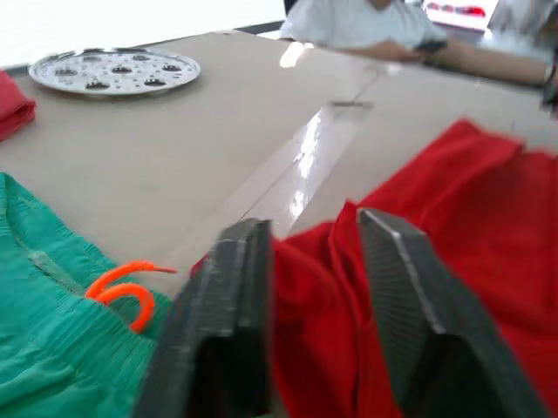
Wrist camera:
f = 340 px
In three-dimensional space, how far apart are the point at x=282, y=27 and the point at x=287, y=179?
77.9 cm

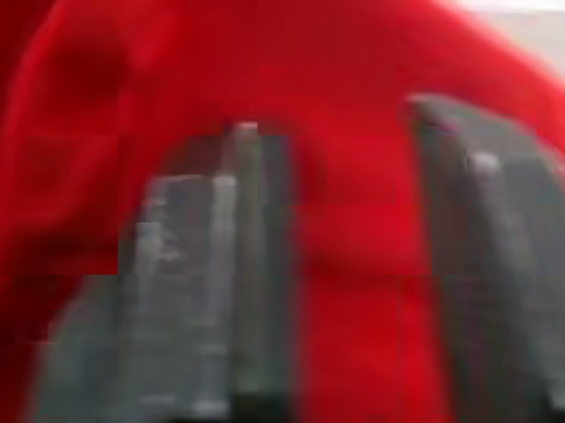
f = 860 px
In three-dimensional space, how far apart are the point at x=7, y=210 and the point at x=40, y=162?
0.6 cm

